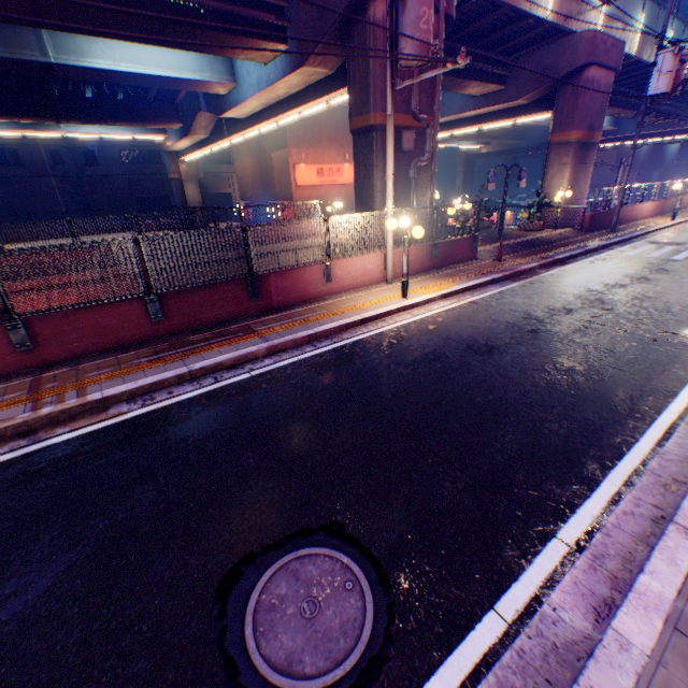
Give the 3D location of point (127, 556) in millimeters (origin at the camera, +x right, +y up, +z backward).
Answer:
(-2099, -2058, -3334)

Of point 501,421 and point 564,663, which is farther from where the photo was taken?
point 501,421

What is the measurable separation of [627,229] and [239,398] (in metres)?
24.1

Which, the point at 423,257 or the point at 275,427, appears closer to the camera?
the point at 275,427

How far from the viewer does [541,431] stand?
15.3 feet

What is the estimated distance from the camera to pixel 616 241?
16672 millimetres

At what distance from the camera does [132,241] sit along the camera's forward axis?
686 cm

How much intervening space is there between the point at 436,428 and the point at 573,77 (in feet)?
73.1

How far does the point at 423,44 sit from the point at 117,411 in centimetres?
923

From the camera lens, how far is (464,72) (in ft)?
58.8

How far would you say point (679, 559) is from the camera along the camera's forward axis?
2.84 meters

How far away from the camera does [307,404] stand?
5547 millimetres

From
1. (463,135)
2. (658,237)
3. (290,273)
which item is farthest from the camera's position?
(463,135)

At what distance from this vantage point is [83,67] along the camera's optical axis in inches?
534

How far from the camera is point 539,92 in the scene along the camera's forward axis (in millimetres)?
19125

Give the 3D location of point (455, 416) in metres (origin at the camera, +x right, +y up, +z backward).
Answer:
(1.64, -1.07, -5.07)

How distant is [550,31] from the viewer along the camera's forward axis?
1708 centimetres

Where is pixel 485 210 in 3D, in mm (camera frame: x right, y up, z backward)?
(9105, 8620, -22156)

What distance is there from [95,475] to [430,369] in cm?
532

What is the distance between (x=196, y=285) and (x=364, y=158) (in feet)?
25.6

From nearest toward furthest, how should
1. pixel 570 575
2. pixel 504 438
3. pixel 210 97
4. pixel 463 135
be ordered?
1. pixel 570 575
2. pixel 504 438
3. pixel 210 97
4. pixel 463 135

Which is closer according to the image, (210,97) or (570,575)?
(570,575)

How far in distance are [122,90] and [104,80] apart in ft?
27.0
